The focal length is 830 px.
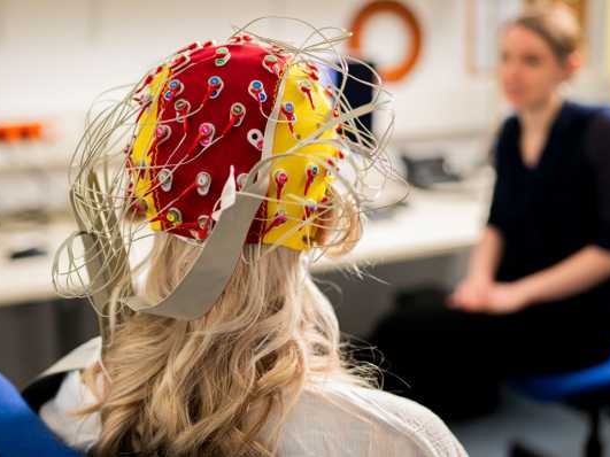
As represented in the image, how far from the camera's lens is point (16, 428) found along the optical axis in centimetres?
80

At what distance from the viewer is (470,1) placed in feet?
9.81

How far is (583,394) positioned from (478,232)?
0.59 meters

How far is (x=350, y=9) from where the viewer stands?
2808mm

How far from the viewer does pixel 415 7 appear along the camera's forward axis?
2.91 metres

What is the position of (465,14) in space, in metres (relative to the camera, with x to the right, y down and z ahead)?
(0.58, -0.77, 2.99)

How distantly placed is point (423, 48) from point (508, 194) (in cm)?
95

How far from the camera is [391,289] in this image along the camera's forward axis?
317 cm

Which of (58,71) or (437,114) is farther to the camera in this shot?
(437,114)

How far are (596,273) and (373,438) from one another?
1.31 meters

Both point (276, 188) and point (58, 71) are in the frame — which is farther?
point (58, 71)

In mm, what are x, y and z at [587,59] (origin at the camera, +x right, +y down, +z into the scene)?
(1117, -670, 3301)

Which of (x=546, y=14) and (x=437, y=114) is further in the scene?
(x=437, y=114)

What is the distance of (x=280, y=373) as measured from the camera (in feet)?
2.76

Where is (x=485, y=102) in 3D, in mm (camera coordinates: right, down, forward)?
(661, -462, 3055)

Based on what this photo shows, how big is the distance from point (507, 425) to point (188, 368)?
2.07m

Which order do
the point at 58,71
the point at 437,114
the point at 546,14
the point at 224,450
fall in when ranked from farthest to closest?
the point at 437,114
the point at 58,71
the point at 546,14
the point at 224,450

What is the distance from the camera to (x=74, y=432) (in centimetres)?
91

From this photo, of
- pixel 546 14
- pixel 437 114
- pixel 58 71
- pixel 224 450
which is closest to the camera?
pixel 224 450

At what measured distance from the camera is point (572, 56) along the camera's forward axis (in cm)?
208

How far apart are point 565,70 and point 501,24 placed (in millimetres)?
1047

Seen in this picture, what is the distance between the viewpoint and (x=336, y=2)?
2.78 m

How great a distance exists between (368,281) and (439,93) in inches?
28.9
